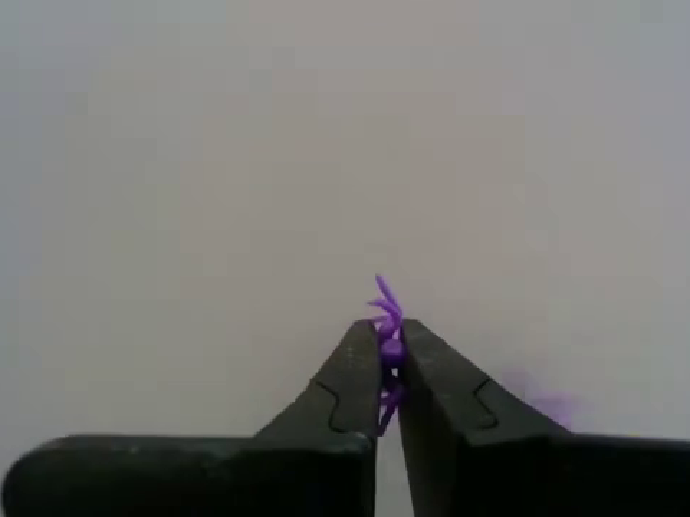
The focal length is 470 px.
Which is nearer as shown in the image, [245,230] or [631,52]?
[245,230]

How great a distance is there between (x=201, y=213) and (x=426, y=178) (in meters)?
0.070

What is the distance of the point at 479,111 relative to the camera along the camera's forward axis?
0.156 m

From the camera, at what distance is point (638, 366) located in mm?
141

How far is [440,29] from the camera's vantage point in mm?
161

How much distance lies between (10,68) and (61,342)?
9.1 centimetres

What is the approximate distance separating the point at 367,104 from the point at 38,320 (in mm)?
119

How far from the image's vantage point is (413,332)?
9.8cm

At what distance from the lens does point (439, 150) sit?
0.151 metres

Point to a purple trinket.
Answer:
(388, 308)

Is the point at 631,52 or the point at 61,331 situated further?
the point at 631,52

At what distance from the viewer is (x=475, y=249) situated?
14.5 centimetres

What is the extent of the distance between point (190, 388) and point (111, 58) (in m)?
0.109

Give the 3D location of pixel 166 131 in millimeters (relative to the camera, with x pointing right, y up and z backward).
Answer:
(-57, 40, -144)

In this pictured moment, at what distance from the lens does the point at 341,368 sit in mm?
78

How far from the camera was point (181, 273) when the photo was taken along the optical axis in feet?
0.442

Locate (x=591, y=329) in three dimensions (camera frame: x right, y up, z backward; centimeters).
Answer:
(7.4, -2.1, -14.2)
